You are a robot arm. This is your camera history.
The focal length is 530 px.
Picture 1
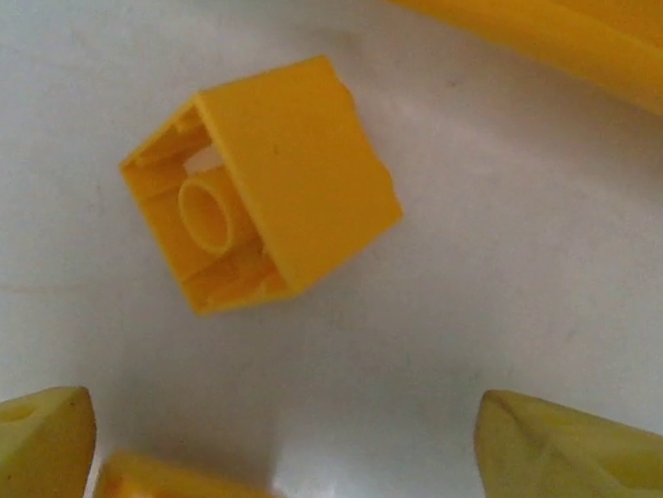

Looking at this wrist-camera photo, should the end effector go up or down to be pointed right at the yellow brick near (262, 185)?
Up.
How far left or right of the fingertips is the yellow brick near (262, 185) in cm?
Left 0.4 cm.
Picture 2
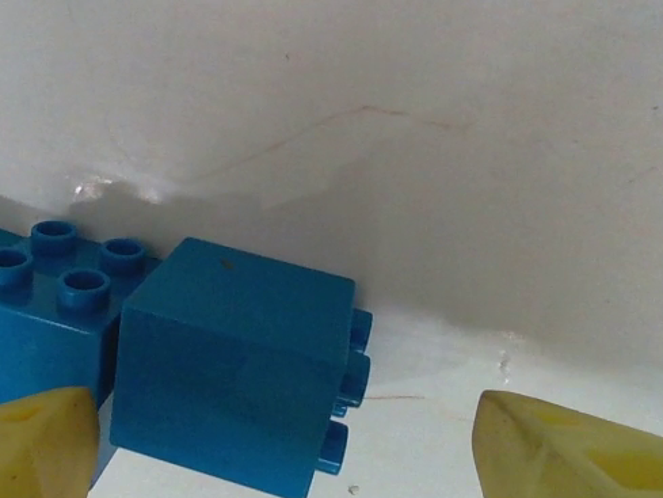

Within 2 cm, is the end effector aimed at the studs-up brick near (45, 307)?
Nope.
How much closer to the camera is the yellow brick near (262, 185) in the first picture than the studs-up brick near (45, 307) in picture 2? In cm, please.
2.1 cm.
